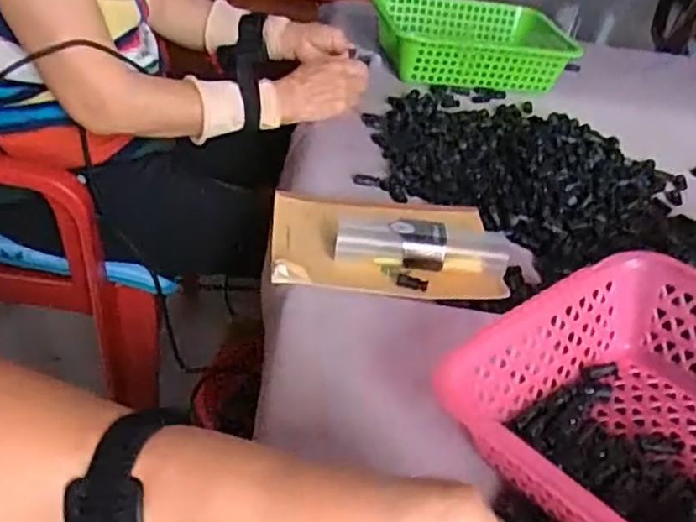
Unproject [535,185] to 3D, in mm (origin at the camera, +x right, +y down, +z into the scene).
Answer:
(201, -80, 716)

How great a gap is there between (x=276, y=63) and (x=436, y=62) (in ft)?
0.75

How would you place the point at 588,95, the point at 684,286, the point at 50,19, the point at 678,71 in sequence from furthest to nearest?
the point at 678,71
the point at 588,95
the point at 50,19
the point at 684,286

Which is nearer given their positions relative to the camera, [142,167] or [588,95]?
[142,167]

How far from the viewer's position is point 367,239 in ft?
1.94

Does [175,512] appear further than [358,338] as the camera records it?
No

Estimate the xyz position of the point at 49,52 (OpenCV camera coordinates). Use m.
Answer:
(-0.282, -0.197, 0.649)

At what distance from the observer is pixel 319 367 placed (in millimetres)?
499

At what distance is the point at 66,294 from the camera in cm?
82.1

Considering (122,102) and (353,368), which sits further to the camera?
(122,102)

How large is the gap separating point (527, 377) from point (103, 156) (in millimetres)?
561

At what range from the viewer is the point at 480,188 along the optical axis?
2.414ft

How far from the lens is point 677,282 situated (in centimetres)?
47.2

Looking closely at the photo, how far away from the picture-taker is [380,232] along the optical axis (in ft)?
1.94

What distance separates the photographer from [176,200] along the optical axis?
838 millimetres

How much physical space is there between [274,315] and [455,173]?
0.32 metres

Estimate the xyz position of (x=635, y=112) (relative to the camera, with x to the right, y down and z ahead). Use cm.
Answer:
(47.0, -24.1, 108.9)

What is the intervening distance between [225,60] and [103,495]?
77.2 centimetres

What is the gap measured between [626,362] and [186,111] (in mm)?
511

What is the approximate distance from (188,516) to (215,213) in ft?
2.01

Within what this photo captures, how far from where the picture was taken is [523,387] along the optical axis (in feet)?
1.49

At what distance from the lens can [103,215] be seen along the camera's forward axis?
2.660 ft

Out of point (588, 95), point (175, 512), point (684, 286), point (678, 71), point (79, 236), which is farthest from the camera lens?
point (678, 71)
